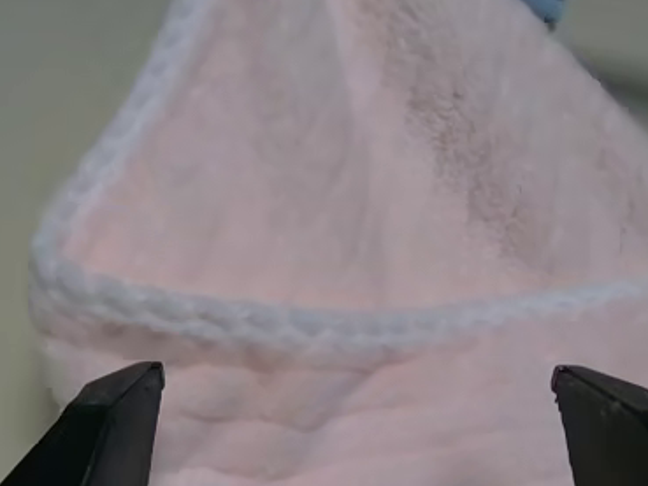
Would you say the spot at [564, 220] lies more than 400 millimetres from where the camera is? No.
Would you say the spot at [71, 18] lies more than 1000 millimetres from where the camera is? No.
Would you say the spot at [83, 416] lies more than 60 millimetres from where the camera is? Yes.
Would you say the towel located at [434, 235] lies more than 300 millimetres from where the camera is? No.
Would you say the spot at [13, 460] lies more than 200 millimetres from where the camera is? No.
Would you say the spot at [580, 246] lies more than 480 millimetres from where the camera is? No.
